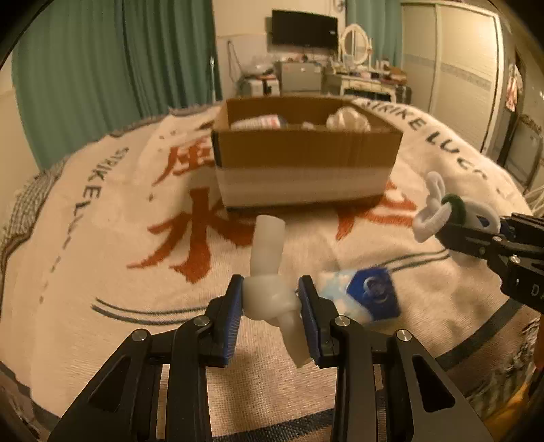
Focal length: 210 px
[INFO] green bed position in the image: no green bed in this image
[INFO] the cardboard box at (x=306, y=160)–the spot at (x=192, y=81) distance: 2228 mm
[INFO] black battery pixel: not in this picture
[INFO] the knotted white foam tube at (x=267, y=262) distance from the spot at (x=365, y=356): 77 mm
